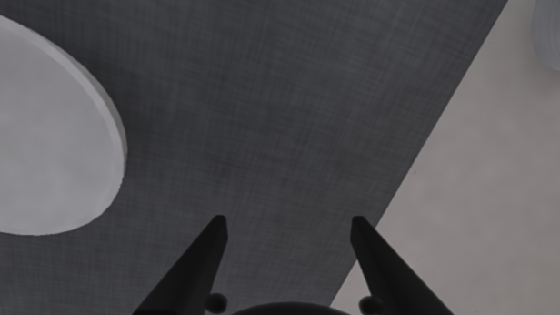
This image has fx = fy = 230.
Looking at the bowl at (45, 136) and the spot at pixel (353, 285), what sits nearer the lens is the bowl at (45, 136).
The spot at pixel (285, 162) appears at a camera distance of 12 cm.
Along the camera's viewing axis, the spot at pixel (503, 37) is 11 cm out.
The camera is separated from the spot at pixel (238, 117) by 11 cm.
